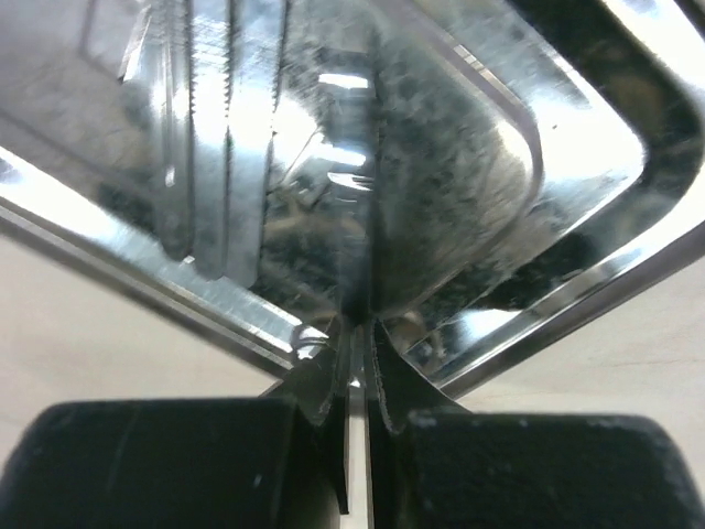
Point (461, 367) sits 6.6 in from the camera.
Measured in 3D, the distance from point (502, 247) to point (322, 99) is 2.6 in.
From the lens, point (334, 185) is about 4.8 in away.
